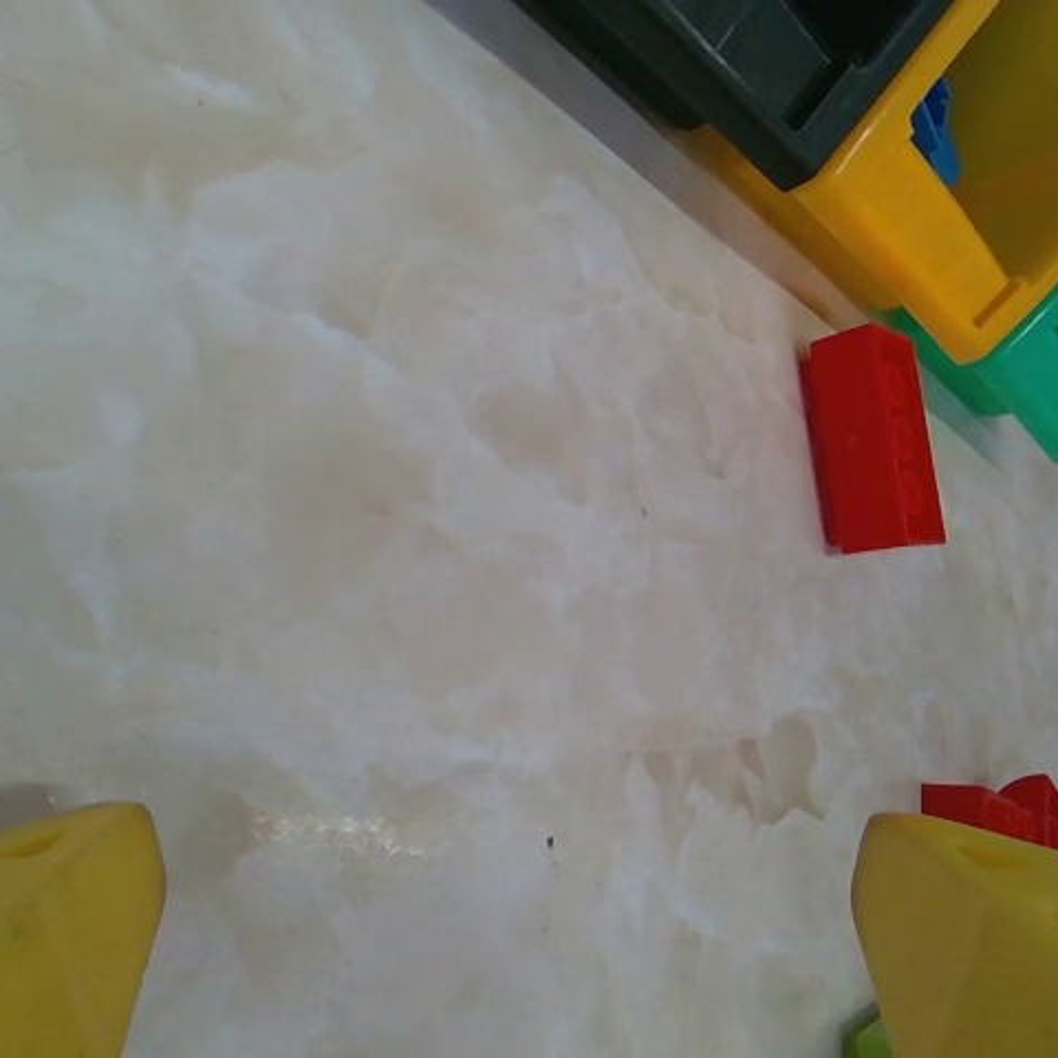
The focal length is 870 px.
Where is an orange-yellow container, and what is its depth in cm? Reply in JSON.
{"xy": [968, 254], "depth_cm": 25.5}
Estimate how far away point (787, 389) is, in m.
0.253
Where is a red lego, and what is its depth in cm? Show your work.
Pixel: (865, 413)
Opposite edges: (851, 331), (887, 547)
Size in the image = √((887 − 851)² + (547 − 331)²) = 219 px
Physical size ≈ 6.2 cm
Depth = focal length × physical size / size in the image = 870 × 6.2 / 219 = 24.6 cm
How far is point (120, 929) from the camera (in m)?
0.085
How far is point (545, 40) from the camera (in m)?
0.195
